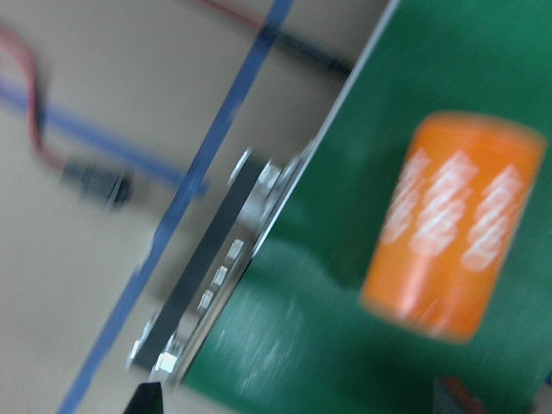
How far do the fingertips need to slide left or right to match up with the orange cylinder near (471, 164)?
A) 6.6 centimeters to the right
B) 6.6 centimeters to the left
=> A)
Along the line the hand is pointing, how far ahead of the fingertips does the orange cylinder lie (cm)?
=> 1.5 centimeters
